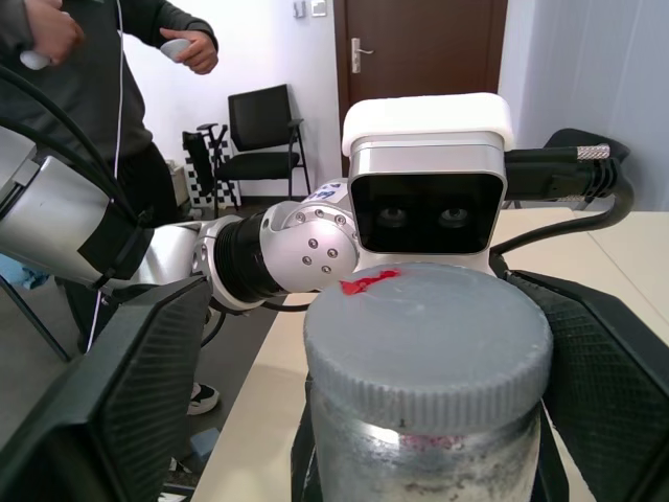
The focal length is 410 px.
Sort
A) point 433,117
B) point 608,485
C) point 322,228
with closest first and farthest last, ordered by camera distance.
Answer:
1. point 608,485
2. point 433,117
3. point 322,228

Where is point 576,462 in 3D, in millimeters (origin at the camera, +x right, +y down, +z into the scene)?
(44, 38, 72)

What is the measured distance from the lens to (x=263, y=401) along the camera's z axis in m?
0.350

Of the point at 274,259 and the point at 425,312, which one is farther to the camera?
the point at 274,259

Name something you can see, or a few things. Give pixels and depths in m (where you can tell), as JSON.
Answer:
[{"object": "lid", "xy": [429, 331], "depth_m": 0.075}, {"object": "person", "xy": [95, 64]}, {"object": "chair", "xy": [256, 135]}]

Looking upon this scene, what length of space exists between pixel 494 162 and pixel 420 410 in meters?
0.069

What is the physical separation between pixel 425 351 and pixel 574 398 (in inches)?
1.14

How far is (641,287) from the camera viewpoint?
0.469m

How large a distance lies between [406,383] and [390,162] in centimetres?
6.3

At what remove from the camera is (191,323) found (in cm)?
8.7

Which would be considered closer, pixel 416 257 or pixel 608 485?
pixel 608 485

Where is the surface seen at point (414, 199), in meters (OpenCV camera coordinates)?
(0.024, -0.014, 0.115)

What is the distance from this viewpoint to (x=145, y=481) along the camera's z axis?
0.064 metres

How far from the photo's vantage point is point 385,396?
2.48 inches

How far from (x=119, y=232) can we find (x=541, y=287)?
9.88 inches

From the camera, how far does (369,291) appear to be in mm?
88

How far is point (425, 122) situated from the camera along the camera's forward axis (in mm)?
109

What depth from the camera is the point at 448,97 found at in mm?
110
